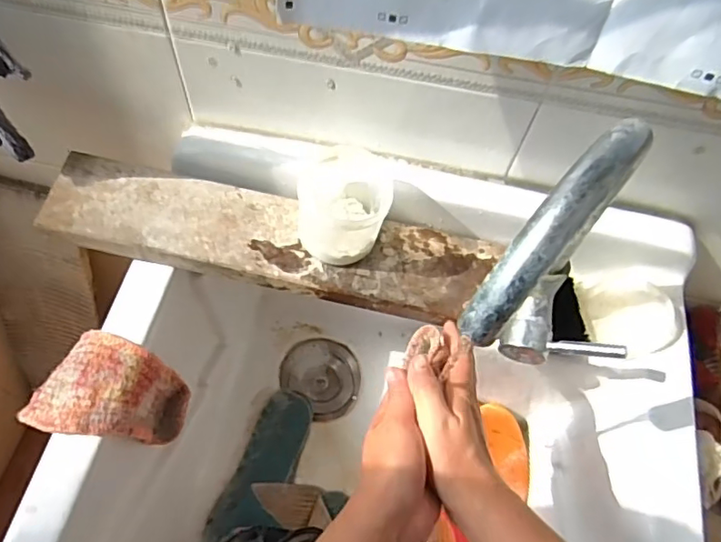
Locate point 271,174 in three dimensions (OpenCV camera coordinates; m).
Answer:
(-0.095, -0.101, 0.582)

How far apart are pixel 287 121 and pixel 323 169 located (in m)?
0.08

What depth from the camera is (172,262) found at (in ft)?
1.84

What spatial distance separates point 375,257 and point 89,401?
1.000ft

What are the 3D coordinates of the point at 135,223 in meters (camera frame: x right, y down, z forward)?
(-0.228, -0.048, 0.552)

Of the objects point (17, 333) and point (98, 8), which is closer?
point (98, 8)

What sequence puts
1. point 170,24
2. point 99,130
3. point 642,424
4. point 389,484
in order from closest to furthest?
point 389,484 < point 170,24 < point 642,424 < point 99,130

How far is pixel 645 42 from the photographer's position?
0.37 metres

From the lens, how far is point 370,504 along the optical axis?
0.35 metres

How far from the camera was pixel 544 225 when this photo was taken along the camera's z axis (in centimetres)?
28.3

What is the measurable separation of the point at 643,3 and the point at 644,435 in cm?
37.8

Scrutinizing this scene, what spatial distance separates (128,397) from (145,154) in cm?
30.2

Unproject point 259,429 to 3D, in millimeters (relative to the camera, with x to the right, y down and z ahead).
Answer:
(-137, 212, 739)

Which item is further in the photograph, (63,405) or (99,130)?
(99,130)

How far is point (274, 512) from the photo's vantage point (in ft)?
2.28

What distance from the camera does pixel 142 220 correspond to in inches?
21.82

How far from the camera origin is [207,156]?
1.956 feet

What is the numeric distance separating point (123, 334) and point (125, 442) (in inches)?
4.03

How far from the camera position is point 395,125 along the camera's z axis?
0.55 meters

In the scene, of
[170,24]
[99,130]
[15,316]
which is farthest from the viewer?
[15,316]

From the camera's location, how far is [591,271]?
0.63 m

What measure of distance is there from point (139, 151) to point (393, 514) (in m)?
0.51
